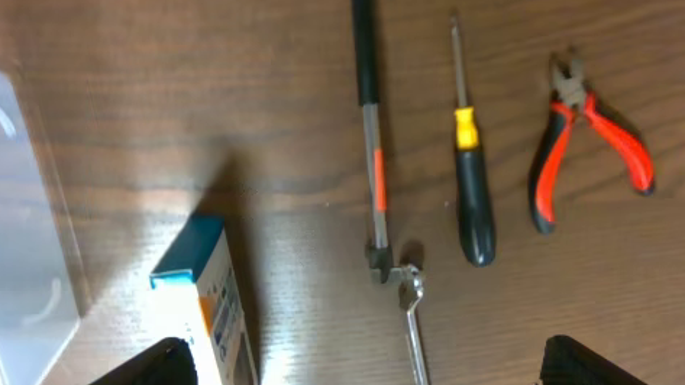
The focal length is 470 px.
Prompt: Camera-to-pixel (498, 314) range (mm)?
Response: 319 mm

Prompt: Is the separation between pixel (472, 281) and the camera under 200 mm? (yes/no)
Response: no

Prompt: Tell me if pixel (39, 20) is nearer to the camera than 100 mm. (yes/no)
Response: no

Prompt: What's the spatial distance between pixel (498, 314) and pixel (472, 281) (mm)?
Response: 34 mm

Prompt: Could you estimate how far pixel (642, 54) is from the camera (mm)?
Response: 272 mm

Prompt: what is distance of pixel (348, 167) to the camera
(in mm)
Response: 283 mm

